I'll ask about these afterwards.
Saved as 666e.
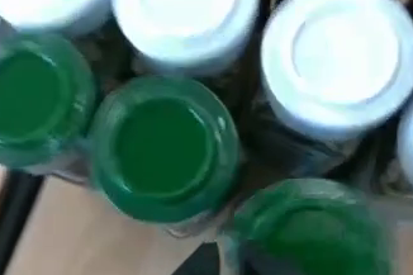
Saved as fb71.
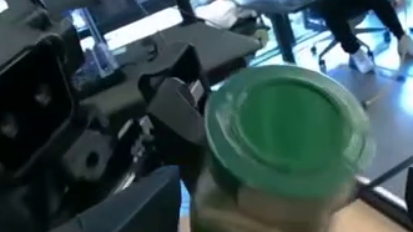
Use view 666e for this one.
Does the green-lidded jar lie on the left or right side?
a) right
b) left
a
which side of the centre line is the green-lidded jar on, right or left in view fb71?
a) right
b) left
a
